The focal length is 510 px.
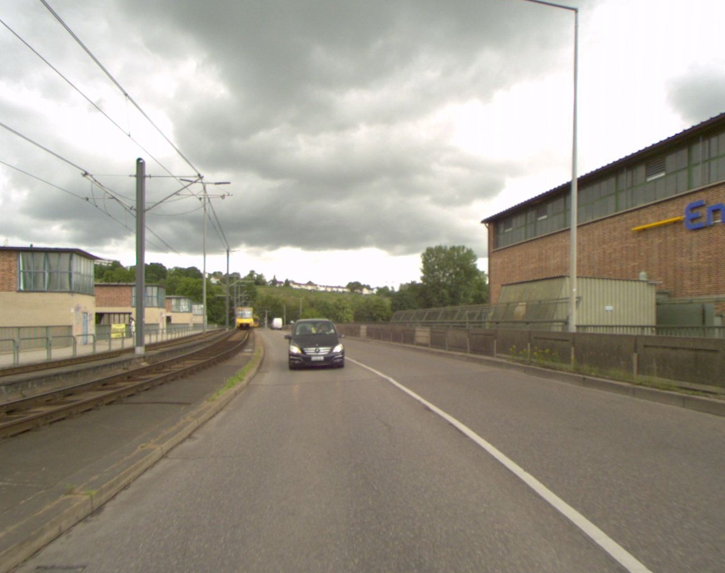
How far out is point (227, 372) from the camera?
1490 centimetres

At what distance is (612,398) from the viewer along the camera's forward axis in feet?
30.8

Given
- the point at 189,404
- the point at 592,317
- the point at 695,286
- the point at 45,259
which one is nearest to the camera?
the point at 189,404

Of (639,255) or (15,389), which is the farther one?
(639,255)

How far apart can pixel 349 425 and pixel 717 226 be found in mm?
17941

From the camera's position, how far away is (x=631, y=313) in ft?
58.0

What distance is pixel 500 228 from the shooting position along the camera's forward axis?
36716mm

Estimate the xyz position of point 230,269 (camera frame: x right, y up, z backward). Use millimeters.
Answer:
(-15143, 1779, -58990)

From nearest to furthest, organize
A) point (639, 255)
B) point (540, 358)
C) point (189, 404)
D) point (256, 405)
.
point (189, 404)
point (256, 405)
point (540, 358)
point (639, 255)

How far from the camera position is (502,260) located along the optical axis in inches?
1395

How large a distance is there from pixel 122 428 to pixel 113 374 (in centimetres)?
829

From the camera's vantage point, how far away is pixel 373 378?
13726 millimetres

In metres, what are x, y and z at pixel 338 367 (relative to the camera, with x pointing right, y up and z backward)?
(-0.72, -2.55, -15.50)

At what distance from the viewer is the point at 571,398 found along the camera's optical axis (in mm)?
9864

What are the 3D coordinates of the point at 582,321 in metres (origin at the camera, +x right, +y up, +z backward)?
(7.60, -1.25, -17.28)

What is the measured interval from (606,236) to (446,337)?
10.9 m

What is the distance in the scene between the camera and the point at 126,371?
51.1ft

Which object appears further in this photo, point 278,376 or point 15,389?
point 278,376

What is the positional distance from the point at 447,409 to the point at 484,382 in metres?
3.74

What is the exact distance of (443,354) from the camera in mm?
19445

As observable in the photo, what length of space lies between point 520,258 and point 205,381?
2536 centimetres

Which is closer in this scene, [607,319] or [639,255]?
[607,319]

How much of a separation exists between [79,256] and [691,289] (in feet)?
102
